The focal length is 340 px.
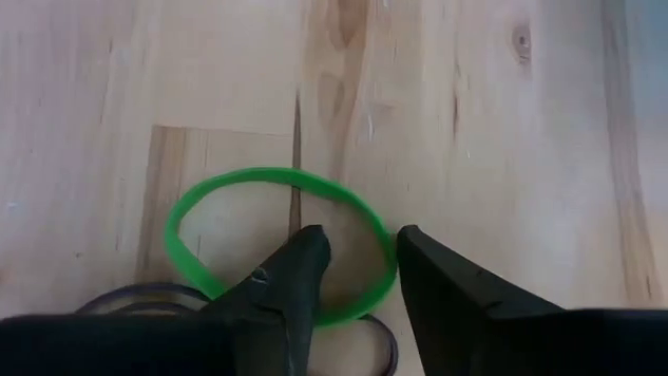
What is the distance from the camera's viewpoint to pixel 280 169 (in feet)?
0.333

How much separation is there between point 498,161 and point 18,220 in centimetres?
14.3

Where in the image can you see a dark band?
(133, 302)

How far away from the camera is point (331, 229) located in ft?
0.341

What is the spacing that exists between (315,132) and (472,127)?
54mm

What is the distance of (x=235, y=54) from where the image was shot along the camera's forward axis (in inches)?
4.09

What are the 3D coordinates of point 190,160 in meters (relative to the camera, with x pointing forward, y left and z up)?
(0.099, 0.042, 0.008)

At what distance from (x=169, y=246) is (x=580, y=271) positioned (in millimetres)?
133

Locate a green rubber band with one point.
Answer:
(271,247)

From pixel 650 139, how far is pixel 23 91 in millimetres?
208

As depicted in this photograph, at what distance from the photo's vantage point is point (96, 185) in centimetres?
9.3

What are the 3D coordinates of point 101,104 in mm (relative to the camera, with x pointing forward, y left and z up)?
(96, 66, 24)

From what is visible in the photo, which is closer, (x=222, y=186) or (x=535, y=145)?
(x=222, y=186)

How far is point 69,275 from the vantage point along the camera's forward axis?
9.0cm

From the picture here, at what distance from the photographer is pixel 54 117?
93 mm

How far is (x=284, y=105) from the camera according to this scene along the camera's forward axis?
4.13 inches

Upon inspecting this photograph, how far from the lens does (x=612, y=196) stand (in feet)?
0.403

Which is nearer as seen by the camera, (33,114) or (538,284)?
(33,114)
